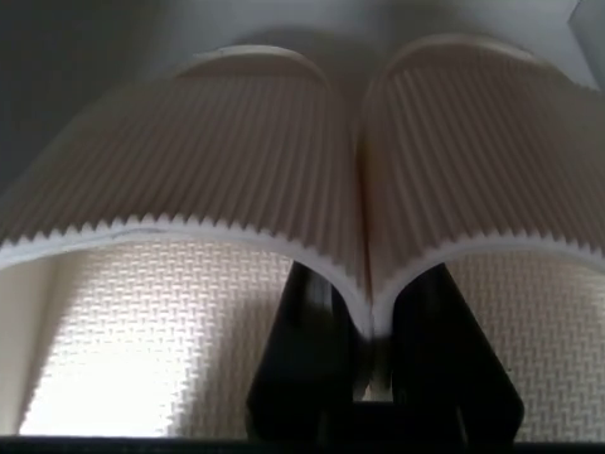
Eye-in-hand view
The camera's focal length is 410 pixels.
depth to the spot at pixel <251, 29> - 28 cm
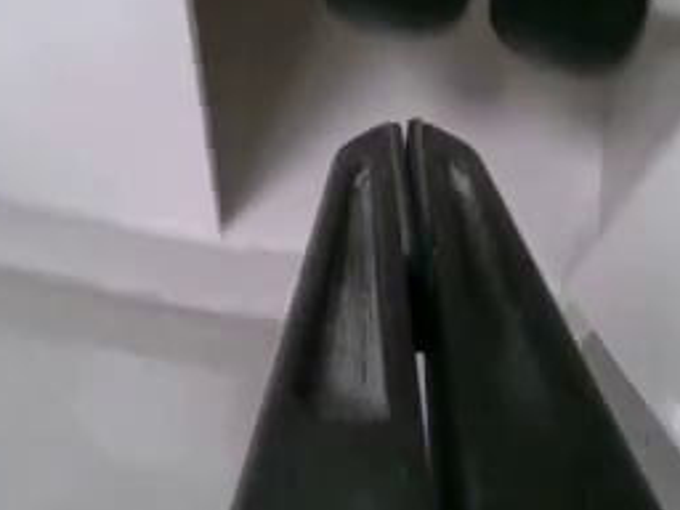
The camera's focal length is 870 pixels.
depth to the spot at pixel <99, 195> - 58 cm
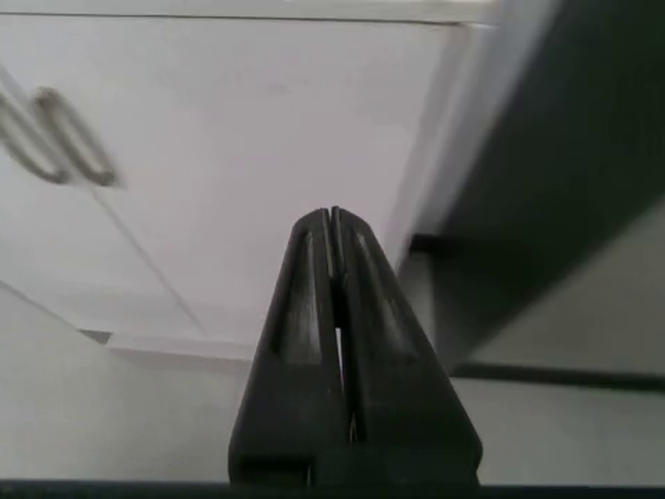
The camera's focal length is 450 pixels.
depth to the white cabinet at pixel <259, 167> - 38 cm
